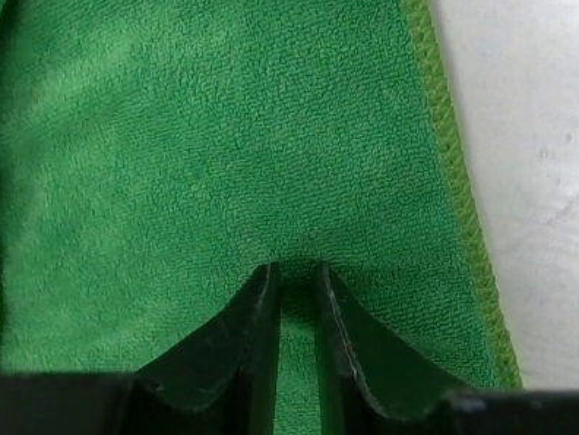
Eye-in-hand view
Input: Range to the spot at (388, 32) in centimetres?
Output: 12.4 cm
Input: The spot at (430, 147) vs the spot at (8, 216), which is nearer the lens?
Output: the spot at (430, 147)
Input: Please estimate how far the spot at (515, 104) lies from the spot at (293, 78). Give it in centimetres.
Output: 5.0 cm
